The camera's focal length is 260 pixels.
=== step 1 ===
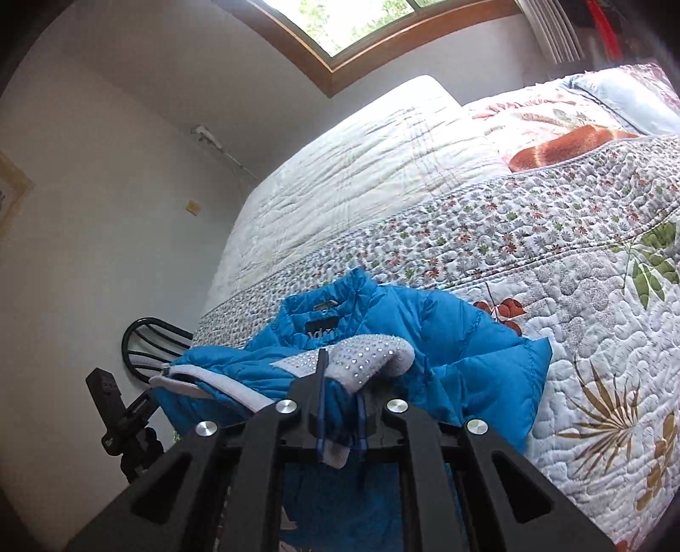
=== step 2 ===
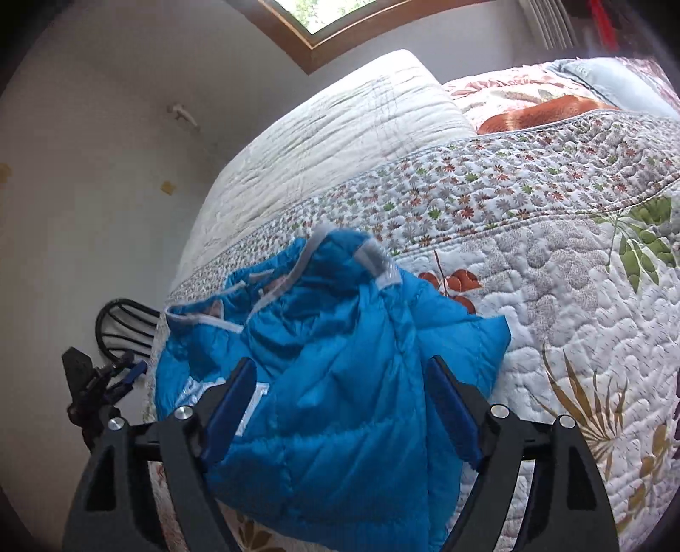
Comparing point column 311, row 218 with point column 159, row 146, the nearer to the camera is point column 311, row 218.
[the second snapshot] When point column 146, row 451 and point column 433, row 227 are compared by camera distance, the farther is point column 433, row 227.
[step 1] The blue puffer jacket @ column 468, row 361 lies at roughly 0.19 m from the camera.
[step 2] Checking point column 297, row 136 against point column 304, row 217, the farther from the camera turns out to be point column 297, row 136.
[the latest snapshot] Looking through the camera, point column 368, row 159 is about 0.36 m away.
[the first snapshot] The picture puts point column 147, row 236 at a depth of 1.20 m.
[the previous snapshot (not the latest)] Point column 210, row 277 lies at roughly 1.49 m from the camera.
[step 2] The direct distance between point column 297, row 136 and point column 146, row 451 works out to 0.73 m.
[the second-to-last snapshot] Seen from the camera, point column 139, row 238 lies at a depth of 1.16 m.
